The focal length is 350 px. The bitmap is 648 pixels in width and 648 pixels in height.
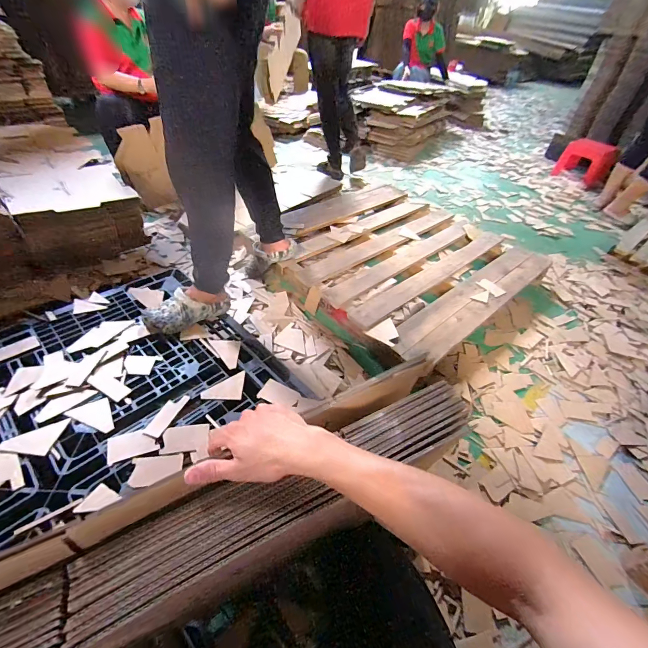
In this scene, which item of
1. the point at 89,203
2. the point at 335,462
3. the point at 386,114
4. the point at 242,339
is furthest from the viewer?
the point at 386,114

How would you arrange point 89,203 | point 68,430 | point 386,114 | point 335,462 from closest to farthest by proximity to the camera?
point 335,462 < point 68,430 < point 89,203 < point 386,114

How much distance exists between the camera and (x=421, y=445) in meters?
0.45

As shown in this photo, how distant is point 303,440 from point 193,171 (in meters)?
0.76

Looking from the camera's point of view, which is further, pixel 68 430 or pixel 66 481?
pixel 68 430

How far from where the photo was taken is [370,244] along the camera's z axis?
1.50 meters

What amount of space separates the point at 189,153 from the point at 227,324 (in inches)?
18.51

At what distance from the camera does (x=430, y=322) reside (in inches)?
43.80

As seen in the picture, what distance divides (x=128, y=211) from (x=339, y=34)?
1398 millimetres

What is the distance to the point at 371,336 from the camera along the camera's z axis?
109.9 cm

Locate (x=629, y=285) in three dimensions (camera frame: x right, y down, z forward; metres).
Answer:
(1.443, -0.182, 1.638)

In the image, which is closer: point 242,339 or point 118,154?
point 242,339

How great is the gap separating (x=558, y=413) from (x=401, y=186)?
1.64 meters

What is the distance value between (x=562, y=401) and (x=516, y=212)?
127.2cm

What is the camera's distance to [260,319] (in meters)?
1.21

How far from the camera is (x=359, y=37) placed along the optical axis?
1736 millimetres

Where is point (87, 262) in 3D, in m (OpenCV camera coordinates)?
(-0.801, -0.209, 1.170)

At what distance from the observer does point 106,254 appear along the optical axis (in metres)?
1.21

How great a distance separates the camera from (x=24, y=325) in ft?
3.21

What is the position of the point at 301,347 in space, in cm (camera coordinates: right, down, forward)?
(-7.2, 7.4, 109.0)

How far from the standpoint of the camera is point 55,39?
5.394 feet

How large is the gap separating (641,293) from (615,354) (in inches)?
20.64

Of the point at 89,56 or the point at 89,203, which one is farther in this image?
the point at 89,56
